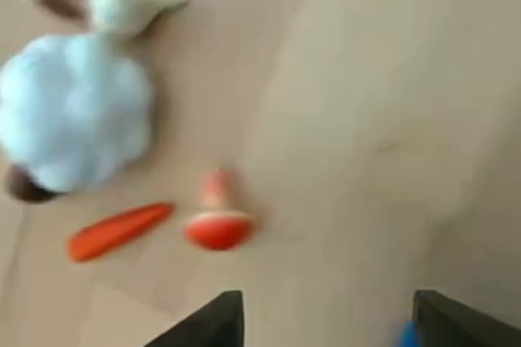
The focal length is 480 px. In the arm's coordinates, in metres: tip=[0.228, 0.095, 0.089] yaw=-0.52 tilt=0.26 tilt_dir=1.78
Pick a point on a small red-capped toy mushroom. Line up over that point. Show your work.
Small red-capped toy mushroom: at (217, 230)
Where the gripper would land: (351, 247)
Offset right in the picture ≈ -0.052 m
Offset up in the picture ≈ 0.009 m
Picture right, in the arm's axes = (cos(yaw), sin(yaw)) = (cos(-0.52), sin(-0.52)) = (0.868, -0.497)
Picture up, in the arm's axes = (-sin(yaw), cos(yaw)) = (0.497, 0.868)
Move = offset right × picture right + offset up × picture up = -0.052 × (0.868, -0.497) + 0.009 × (0.497, 0.868) = (-0.041, 0.034) m
Goal = tip + move = (0.228, 0.095) + (-0.041, 0.034) = (0.187, 0.129) m
Distance to move = √((-0.041)² + 0.034²) = 0.053 m
Lined up already (within 0.02 m)? 0.053 ≥ 0.02, so no
